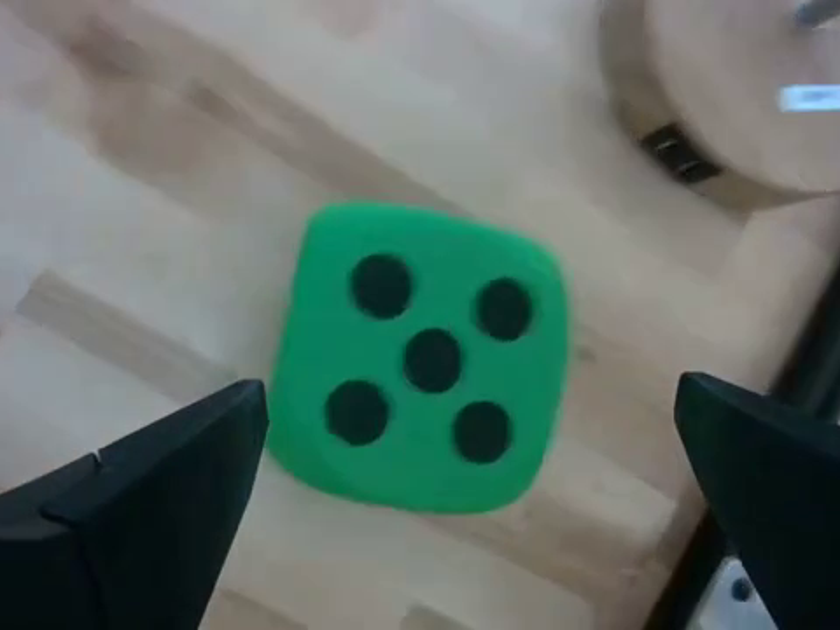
The green die lies ahead of the gripper tips, along the gripper axis, by 35 millimetres.
The TCP must translate sideways to align with the green die, by 14 millimetres to the left.
